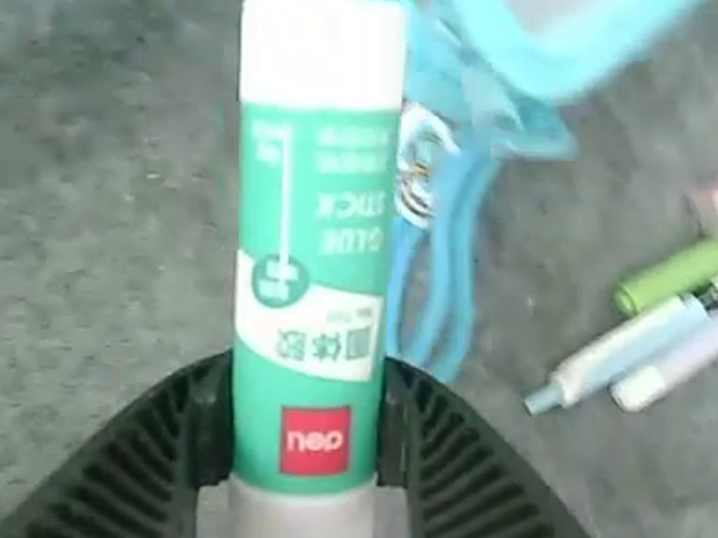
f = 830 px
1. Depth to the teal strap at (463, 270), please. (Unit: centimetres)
26.5cm
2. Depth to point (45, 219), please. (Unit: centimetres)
24.7cm
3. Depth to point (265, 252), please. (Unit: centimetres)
11.4cm
